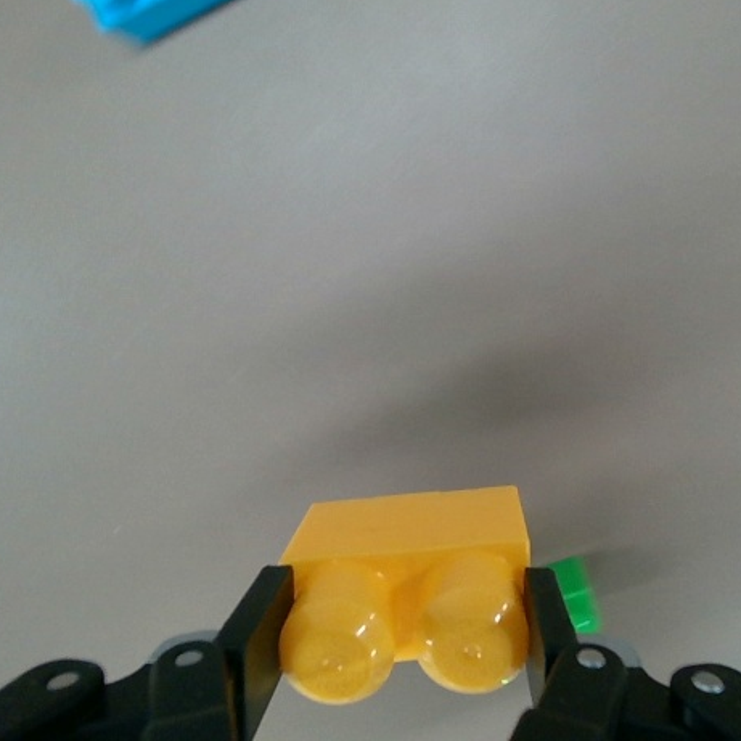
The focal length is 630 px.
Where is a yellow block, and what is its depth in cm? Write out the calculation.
Position in the image: (404, 576)
Edges: (294, 604), (522, 587)
Span in pixels = √((522 − 294)² + (604 − 587)²) = 229 px
Actual span ≈ 5.3 cm
Distance from the camera = focal length × actual span / span in pixels = 630 × 5.3 / 229 = 14.6 cm
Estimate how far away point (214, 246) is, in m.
0.36
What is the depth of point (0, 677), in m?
0.45
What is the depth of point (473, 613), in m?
0.14
